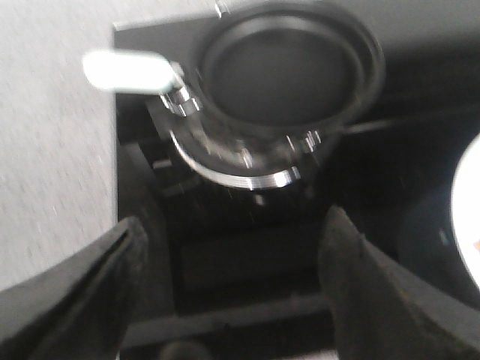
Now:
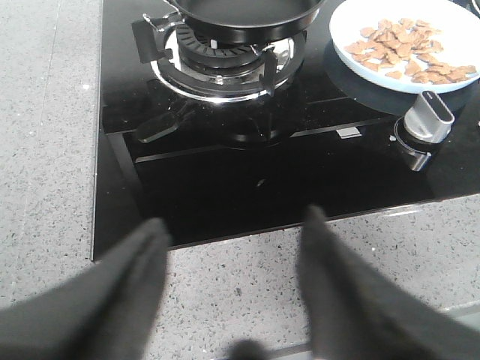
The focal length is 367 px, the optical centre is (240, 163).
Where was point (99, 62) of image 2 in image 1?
[113, 125]
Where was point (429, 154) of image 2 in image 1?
out of view
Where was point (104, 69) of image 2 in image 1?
[119, 136]
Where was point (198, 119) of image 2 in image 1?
[225, 209]
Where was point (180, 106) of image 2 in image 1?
[205, 190]
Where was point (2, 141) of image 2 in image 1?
[16, 235]
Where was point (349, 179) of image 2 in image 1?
hidden
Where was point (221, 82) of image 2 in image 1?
[250, 161]
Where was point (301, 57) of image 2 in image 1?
hidden
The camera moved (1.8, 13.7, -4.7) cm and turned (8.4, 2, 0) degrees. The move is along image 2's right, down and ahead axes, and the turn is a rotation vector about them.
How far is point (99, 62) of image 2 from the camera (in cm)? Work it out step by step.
In image 1: (113, 125)
Lens distortion: small
With the camera's turn undone = (113, 125) rotated by (-8.4, -2, 0) degrees = (99, 179)
Parallax in y = 179 − 62 = 117 px
Pixels from centre = 179 − 163 = 16 px
Depth = (focal length × move down − pixels from centre × move ahead) ÷ parallax = (367 × 13.7 − 16 × (-4.7)) ÷ 117 = (5027.9 − (-75.2)) ÷ 117 = 5103.1 ÷ 117 = 43.6 cm
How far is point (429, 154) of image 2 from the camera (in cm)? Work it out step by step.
In image 1: out of view, so can't triangulate
Estimated depth ≈ 34.7 cm
